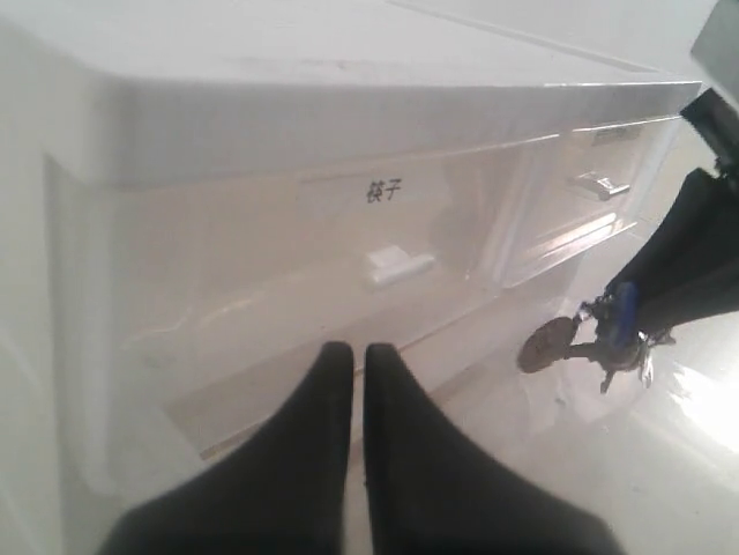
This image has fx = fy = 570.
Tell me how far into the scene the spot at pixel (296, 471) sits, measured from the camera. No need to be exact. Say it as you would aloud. sixty-eight millimetres
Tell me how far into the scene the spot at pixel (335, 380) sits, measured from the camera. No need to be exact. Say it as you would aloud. ninety-six millimetres
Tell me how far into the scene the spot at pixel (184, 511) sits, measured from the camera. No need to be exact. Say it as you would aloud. fifty-eight millimetres
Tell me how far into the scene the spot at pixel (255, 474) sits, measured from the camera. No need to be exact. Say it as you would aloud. sixty-seven millimetres
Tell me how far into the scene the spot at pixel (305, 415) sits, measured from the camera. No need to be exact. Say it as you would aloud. eighty-five millimetres
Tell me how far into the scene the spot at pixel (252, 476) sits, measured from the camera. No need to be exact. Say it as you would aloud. sixty-six millimetres
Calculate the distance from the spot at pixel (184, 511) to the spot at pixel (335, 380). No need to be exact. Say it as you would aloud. forty millimetres
